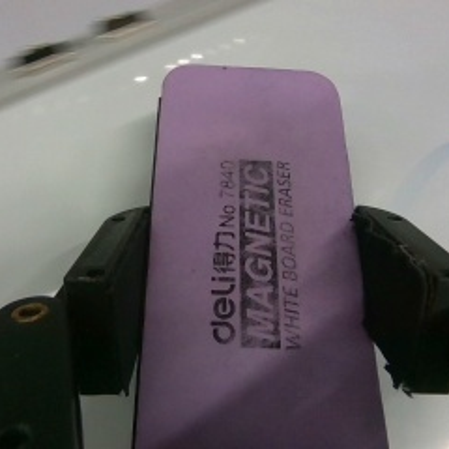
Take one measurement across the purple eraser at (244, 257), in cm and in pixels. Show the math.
Real span ≈ 4.5 cm
Edges: (150, 257), (358, 257)
Span in pixels = 358 − 150 = 208 px
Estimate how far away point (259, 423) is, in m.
0.07
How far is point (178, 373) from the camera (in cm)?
7.7
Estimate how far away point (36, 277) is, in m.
0.12
